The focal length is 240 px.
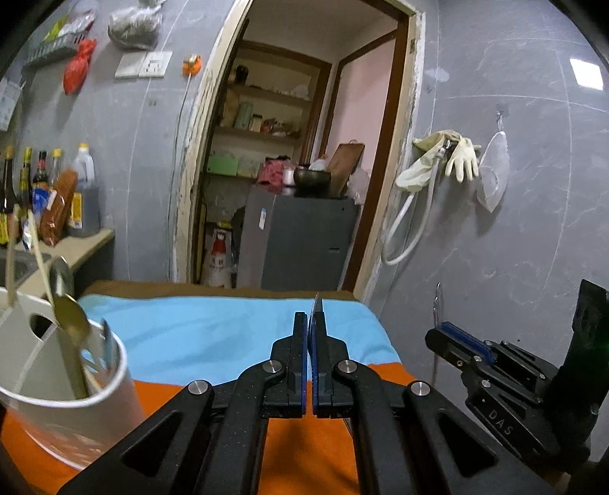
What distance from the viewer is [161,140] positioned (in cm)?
52.7

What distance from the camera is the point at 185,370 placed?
0.676 ft

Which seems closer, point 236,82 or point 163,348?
point 163,348

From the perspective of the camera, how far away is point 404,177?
0.750 metres

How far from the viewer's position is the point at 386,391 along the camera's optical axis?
6.7cm

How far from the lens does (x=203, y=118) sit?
0.561 m

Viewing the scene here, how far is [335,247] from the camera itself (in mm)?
1296

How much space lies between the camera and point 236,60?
1510 mm

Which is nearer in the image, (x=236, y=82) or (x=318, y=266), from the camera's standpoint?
(x=318, y=266)

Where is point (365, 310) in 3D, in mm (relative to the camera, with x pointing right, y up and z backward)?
(111, -113, -410)

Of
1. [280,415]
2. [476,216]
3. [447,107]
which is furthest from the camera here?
[447,107]

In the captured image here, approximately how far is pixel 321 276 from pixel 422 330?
0.665m

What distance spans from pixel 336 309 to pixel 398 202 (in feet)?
2.091

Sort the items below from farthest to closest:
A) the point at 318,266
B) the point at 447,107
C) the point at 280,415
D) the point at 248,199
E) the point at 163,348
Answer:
1. the point at 248,199
2. the point at 318,266
3. the point at 447,107
4. the point at 163,348
5. the point at 280,415

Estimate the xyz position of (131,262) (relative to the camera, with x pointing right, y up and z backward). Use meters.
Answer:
(-0.535, -0.039, -0.591)

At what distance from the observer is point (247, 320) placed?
304 mm

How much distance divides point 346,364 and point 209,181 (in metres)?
1.908

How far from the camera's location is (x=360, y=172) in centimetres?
113.2

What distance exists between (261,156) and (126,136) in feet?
4.918

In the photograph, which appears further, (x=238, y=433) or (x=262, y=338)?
(x=262, y=338)

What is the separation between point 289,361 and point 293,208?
1.054 metres

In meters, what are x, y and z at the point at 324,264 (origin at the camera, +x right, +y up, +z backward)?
(0.112, -0.094, -1.307)

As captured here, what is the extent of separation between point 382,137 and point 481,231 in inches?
21.64
